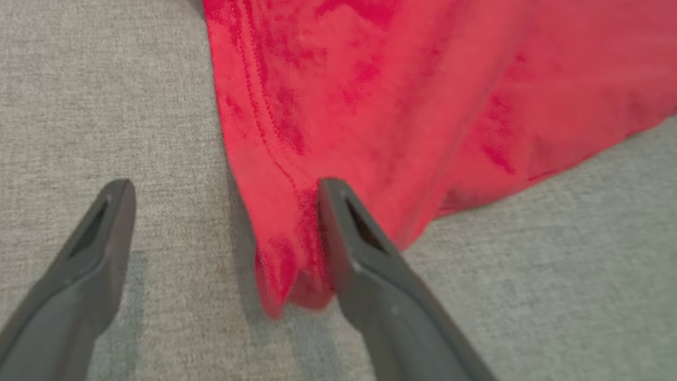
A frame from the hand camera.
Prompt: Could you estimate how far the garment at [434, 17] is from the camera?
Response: 19.3 cm

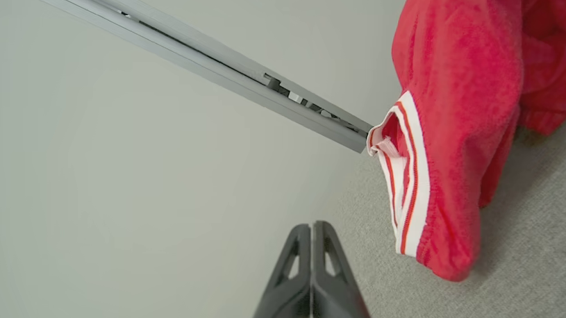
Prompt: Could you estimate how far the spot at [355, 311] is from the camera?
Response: 6.6 cm

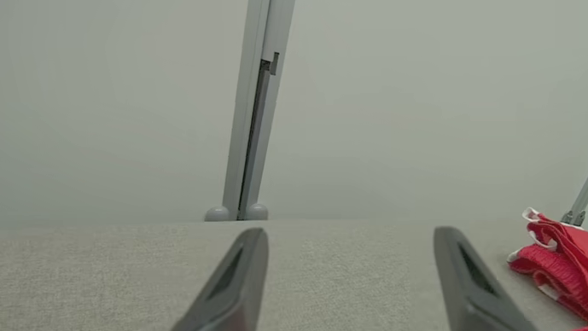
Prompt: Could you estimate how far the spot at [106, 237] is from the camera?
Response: 36.7 cm

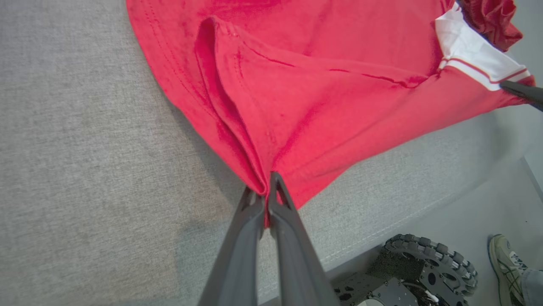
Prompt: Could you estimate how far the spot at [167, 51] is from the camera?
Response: 14.4 cm

